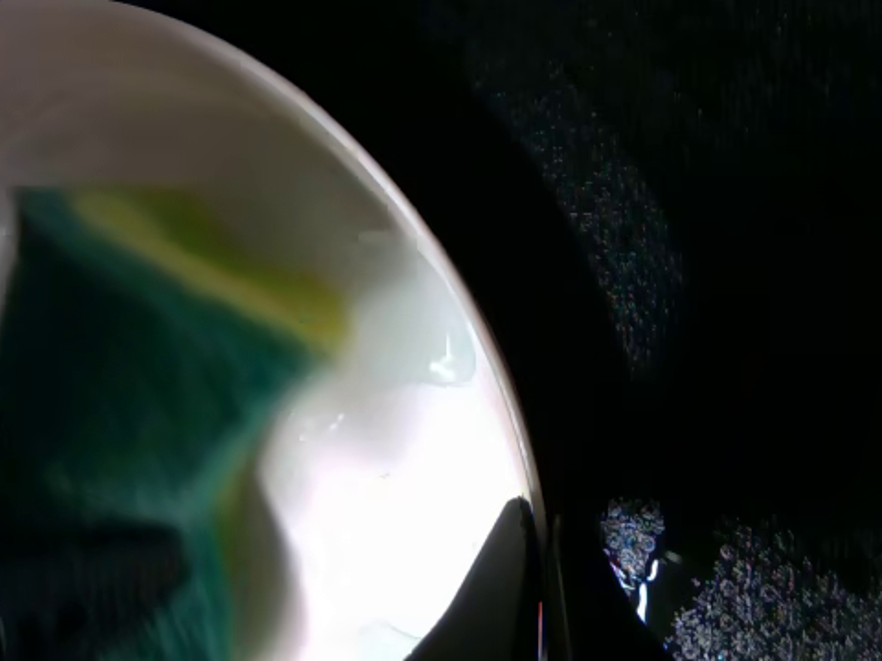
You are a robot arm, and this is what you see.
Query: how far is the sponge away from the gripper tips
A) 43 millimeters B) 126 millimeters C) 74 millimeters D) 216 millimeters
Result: C
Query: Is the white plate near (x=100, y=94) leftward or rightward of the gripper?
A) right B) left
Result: B
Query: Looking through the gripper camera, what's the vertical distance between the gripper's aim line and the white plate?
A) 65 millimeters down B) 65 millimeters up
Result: B
